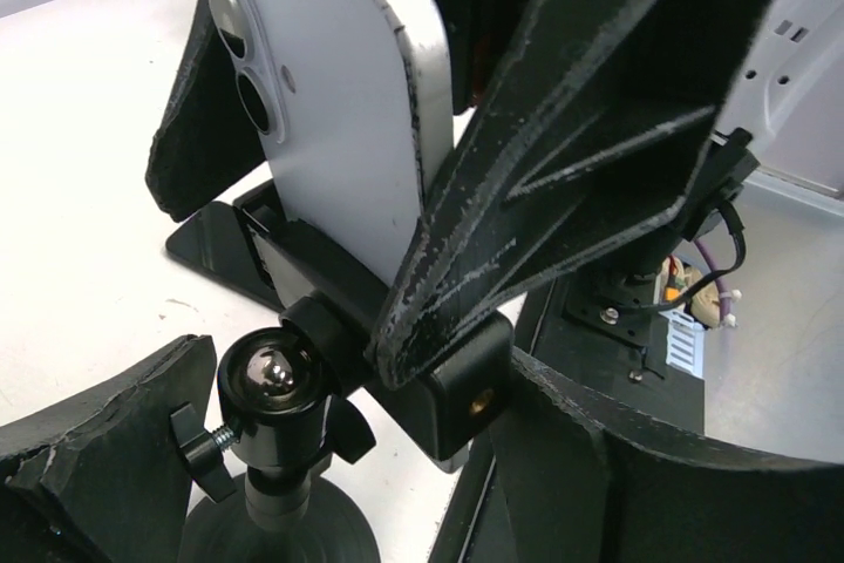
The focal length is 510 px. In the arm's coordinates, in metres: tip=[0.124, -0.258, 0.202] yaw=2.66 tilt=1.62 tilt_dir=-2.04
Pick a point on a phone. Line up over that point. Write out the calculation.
Phone: at (341, 61)
Going straight down, the gripper lands at: (306, 549)
Gap right in the picture ≈ -0.012 m (measured in the arm's xy plane; from this camera angle, the point appears right of the landing spot)
Gap up in the picture ≈ -0.007 m (measured in the arm's xy plane; from this camera angle, the point appears above the landing spot)
Picture right, in the arm's axes = (cos(yaw), sin(yaw)) = (cos(2.66), sin(2.66)) = (-0.886, 0.463)
Picture up, in the arm's axes = (-sin(yaw), cos(yaw)) = (-0.463, -0.886)
Move = gap right * picture right + gap up * picture up = -0.012 * (-0.886, 0.463) + (-0.007) * (-0.463, -0.886) = (0.014, 0.001) m
New position = tip + move = (0.124, -0.258) + (0.014, 0.001) = (0.138, -0.257) m
Length of the move = sqrt(0.014^2 + 0.001^2) = 0.014 m
Lined up to begin with (within 0.02 m)? 0.014 < 0.02, so yes
